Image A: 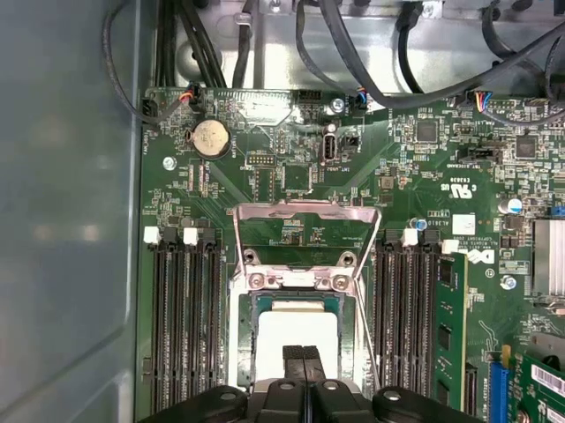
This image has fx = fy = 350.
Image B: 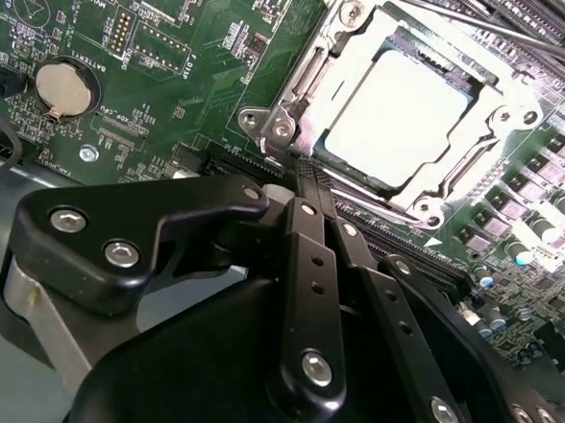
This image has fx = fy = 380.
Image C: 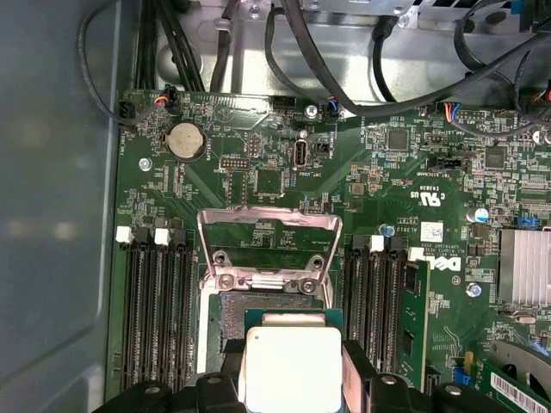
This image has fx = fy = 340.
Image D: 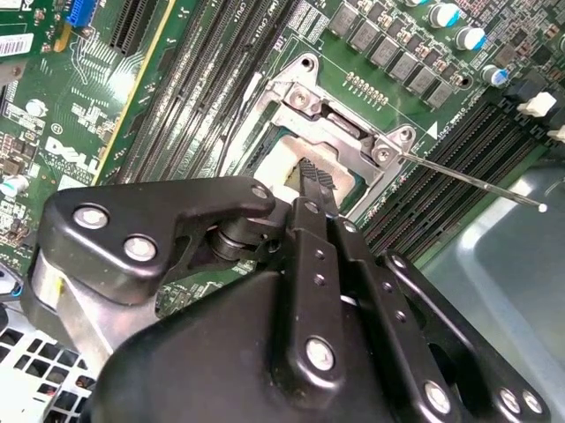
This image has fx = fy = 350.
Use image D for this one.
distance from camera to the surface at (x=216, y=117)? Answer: 15.8 centimetres
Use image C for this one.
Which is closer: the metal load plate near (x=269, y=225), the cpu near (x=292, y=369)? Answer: the cpu
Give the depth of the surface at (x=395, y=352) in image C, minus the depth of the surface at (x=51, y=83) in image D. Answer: 4.1 centimetres
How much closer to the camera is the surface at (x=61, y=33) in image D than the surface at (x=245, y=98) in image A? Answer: 6.7 centimetres
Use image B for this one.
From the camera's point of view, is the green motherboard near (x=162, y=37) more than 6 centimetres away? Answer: yep
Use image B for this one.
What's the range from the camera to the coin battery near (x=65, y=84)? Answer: 13.7 centimetres
